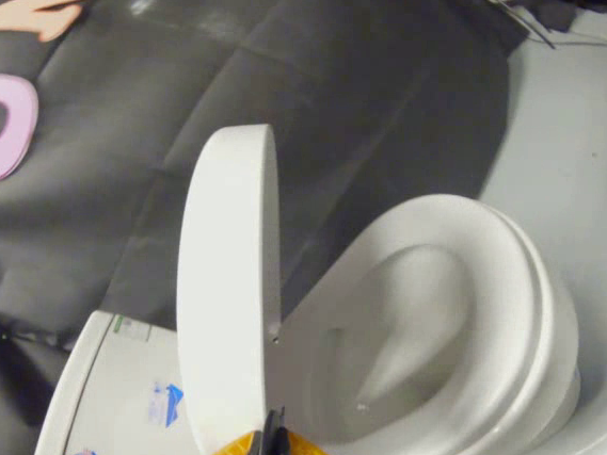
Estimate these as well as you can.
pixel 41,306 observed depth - 54.7 centimetres
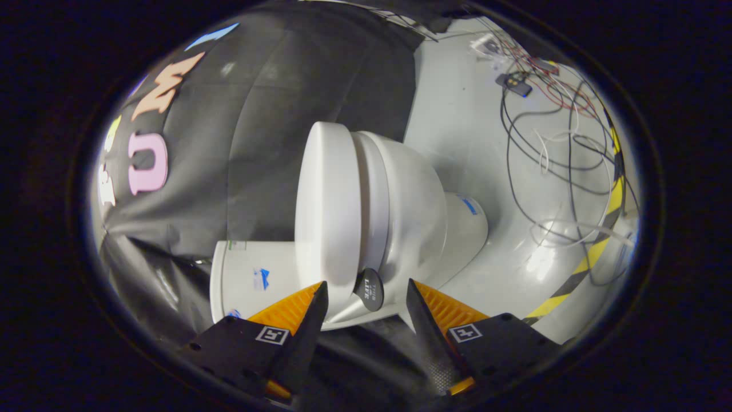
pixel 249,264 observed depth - 41.3 centimetres
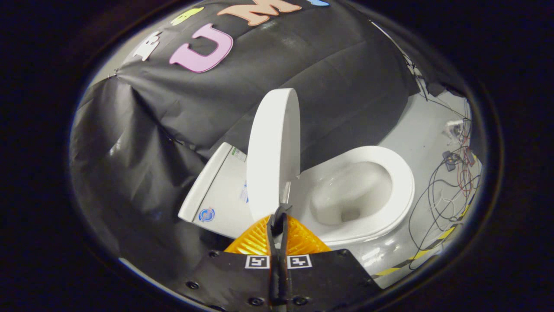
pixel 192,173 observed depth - 43.4 centimetres
